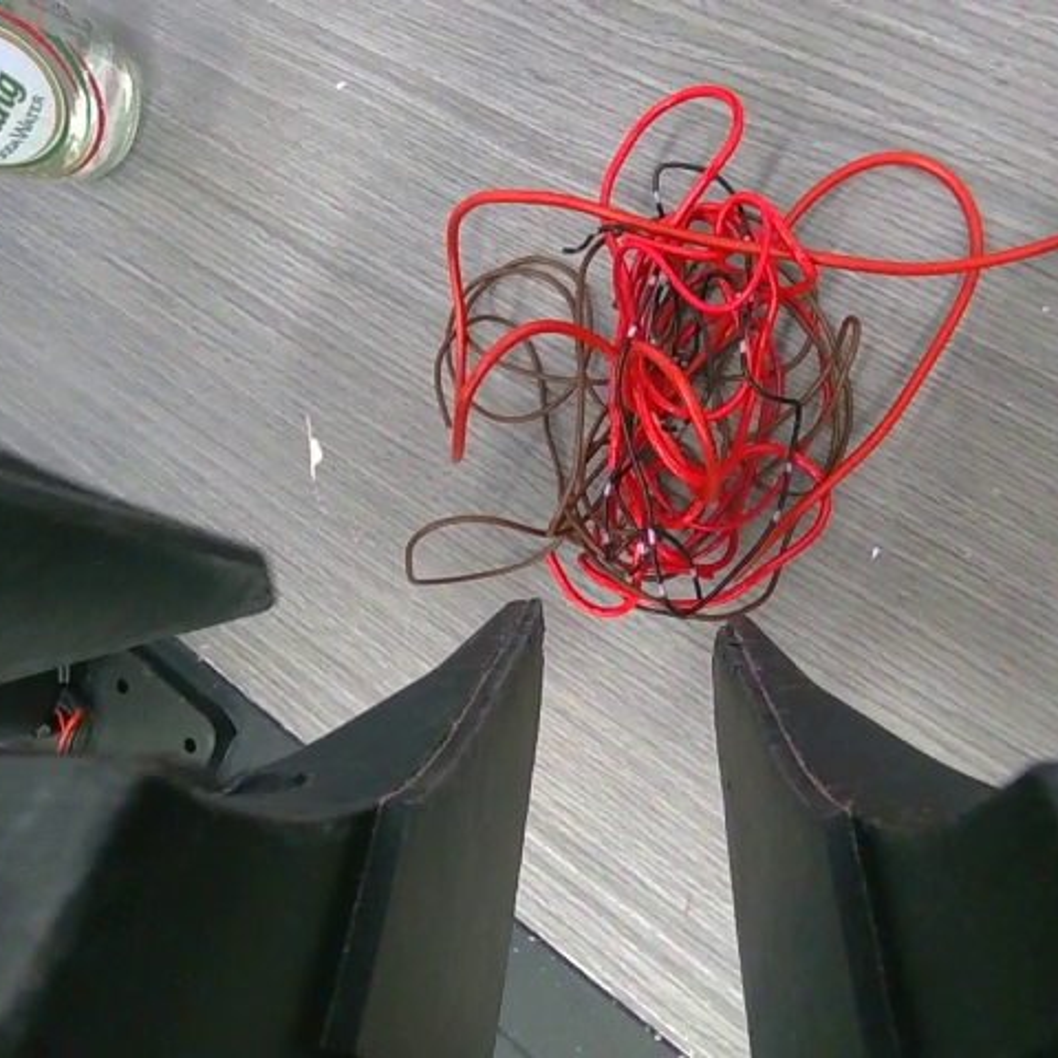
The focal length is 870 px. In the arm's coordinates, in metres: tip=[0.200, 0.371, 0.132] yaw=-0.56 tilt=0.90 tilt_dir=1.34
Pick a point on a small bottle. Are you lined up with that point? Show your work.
Small bottle: pixel (36, 98)
Going straight down, the gripper lands at: (769, 576)
Offset right in the image ≈ -0.240 m
Offset up in the image ≈ 0.154 m
Image right, in the arm's axes = (cos(yaw), sin(yaw)) = (cos(-0.56), sin(-0.56)) = (0.847, -0.531)
Image up, in the arm's axes = (-sin(yaw), cos(yaw)) = (0.531, 0.847)
Move = offset right * image right + offset up * image up = -0.240 * (0.847, -0.531) + 0.154 * (0.531, 0.847) = (-0.122, 0.258) m
New position = tip + move = (0.200, 0.371) + (-0.122, 0.258) = (0.078, 0.629) m
Length of the move = sqrt((-0.122)^2 + 0.258^2) = 0.285 m
Lined up (within 0.02 m)? 0.285 >= 0.02, so no
